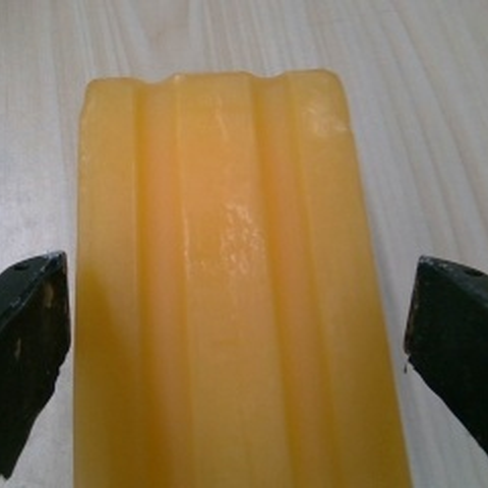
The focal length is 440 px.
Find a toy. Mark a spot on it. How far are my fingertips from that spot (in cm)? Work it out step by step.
Where the fingertips would meet: at (229, 269), depth: about 11.2 cm
Toy: at (226, 275), depth: about 10.2 cm
Ahead = object depth - fingertip depth = 10.2 - 11.2 = -1.0 cm
Right of the fingertips: about -0.1 cm
Down from the fingertips: about 0.1 cm
Distance = sqrt(ahead^2 + right^2 + down^2) = sqrt((-1.0)^2 + (-0.1)^2 + 0.1^2) = 1.0 cm
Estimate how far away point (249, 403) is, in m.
0.095
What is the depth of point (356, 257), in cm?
10.4
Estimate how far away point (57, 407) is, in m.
0.177
